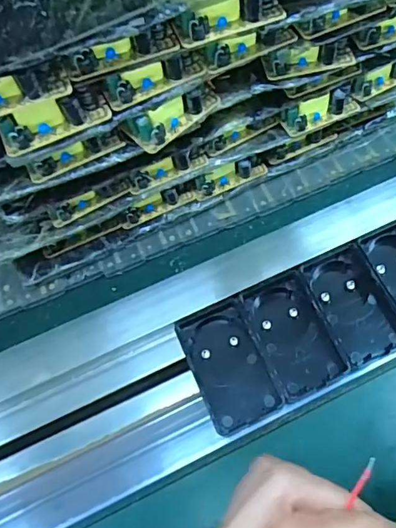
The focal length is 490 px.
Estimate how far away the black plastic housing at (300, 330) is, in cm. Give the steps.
Endpoints: (264, 285), (316, 390)
Real span ≈ 7.3 cm
Span in pixels = √((316 - 264)² + (390 - 285)²) = 117 px
Distance = focal length × real span / span in pixels = 490 × 7.3 / 117 = 30.6 cm
